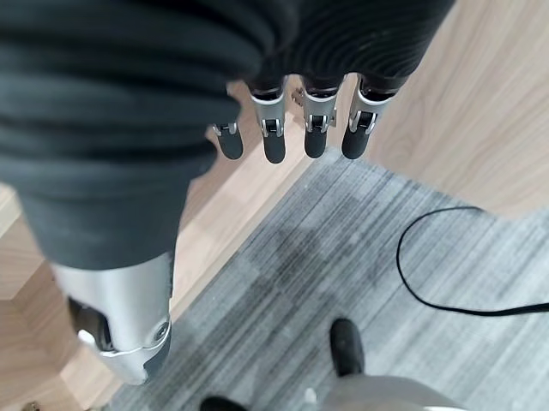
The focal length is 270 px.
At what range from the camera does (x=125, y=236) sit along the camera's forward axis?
0.199 ft

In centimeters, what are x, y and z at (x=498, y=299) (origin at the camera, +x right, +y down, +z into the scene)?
(47.5, 16.3, 54.0)

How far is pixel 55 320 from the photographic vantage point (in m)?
0.65

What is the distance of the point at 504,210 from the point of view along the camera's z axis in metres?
0.51

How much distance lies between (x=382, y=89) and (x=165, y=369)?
2.453 ft

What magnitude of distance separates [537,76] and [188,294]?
2.190ft

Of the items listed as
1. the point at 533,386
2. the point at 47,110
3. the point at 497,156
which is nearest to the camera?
the point at 47,110

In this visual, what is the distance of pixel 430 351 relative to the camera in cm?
55.0

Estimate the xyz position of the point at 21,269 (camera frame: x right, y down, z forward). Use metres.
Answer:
(-0.564, 0.121, 0.640)

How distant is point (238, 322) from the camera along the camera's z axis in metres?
0.65

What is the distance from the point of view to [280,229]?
2.210 feet

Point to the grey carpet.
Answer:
[343,274]

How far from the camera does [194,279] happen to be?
0.63 metres

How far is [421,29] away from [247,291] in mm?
639

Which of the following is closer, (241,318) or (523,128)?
(523,128)

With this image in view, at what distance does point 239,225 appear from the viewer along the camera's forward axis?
63.4 cm

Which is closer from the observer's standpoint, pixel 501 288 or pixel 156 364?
pixel 156 364

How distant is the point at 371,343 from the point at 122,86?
2.164 feet
